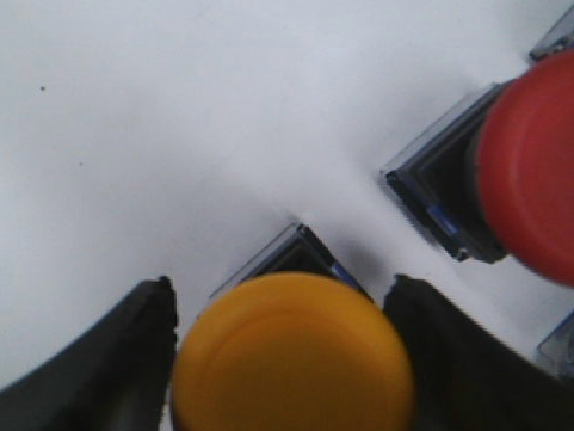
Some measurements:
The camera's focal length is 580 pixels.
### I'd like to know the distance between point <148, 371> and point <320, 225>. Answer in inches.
2.9

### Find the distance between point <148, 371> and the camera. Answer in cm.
10.3

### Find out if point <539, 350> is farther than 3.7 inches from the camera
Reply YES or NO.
YES

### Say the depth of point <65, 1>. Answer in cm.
15.9

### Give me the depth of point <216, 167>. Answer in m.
0.163

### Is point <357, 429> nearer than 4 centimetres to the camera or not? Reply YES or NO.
NO

